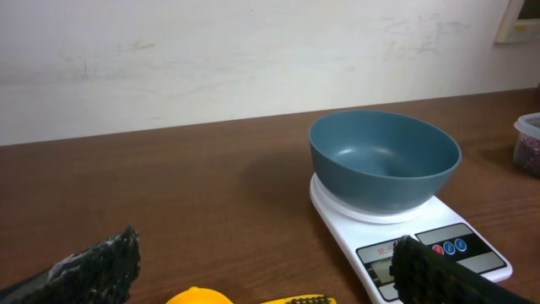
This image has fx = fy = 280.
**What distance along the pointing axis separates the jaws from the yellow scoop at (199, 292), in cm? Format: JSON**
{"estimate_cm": 8.2}

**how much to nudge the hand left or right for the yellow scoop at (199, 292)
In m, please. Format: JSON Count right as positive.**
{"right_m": -0.059}

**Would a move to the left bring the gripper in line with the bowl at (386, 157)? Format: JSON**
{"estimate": false}

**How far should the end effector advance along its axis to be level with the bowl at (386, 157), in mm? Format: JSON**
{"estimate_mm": 275}

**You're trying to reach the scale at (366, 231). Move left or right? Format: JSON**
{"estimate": "right"}

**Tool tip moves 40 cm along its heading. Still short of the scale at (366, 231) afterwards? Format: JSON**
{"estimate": false}

